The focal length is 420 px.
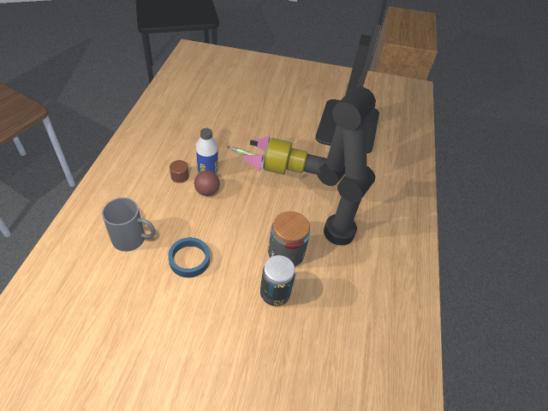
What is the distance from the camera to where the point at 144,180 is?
3.676ft

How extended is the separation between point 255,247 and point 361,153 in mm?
338

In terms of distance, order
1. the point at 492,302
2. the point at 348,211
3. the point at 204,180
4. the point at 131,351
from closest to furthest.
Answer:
the point at 131,351 → the point at 348,211 → the point at 204,180 → the point at 492,302

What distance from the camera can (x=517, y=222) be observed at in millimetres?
2158

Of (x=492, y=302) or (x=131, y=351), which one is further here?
(x=492, y=302)

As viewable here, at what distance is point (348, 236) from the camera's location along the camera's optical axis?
1.019 m

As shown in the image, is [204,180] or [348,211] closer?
[348,211]

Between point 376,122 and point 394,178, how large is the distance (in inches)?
9.08

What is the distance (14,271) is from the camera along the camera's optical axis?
1725 millimetres

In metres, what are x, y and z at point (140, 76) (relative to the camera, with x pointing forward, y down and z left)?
(2.687, -0.835, 0.861)

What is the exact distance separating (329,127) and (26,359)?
38.96 inches

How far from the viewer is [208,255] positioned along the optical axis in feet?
3.149

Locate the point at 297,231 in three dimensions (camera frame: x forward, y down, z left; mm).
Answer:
(917, 56, -50)

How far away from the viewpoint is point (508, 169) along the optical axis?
239.5 cm

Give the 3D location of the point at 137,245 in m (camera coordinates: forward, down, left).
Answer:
(0.975, 0.094, 0.321)

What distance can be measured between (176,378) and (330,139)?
79.3cm

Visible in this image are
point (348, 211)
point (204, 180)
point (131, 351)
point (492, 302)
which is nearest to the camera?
point (131, 351)

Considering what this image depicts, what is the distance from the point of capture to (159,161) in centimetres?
117.0

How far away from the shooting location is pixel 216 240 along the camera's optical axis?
101.8 cm

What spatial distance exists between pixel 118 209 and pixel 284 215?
0.387 meters

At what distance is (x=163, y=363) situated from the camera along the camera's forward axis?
0.819 m

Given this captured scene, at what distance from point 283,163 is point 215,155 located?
0.632ft
